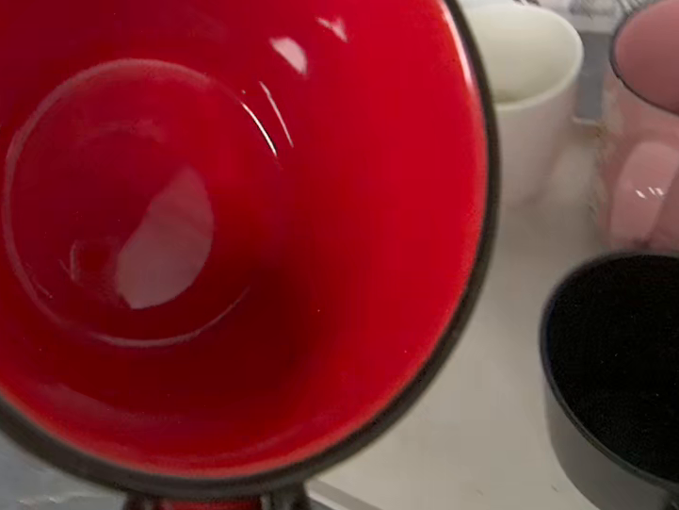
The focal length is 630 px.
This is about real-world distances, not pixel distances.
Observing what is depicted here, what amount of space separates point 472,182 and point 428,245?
0.011 m

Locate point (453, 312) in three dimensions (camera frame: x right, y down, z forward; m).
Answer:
(0.013, 0.006, 0.085)

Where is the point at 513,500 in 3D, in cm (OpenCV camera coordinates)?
(7.8, 10.6, 35.1)

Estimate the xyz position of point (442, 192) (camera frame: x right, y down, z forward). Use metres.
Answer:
(0.014, -0.009, 0.095)

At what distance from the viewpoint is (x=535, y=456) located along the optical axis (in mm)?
360

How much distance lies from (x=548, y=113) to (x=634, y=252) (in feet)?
0.293

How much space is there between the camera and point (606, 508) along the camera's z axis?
1.027 ft

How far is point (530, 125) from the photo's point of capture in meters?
0.354

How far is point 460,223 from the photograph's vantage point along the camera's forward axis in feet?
0.296

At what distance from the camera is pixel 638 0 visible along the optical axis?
1.744ft

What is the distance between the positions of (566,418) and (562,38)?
7.86 inches

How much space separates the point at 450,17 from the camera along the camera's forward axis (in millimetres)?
87

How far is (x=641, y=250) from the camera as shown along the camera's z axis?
0.294 m

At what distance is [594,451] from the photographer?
0.263 m

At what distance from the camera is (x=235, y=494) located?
7.4 cm
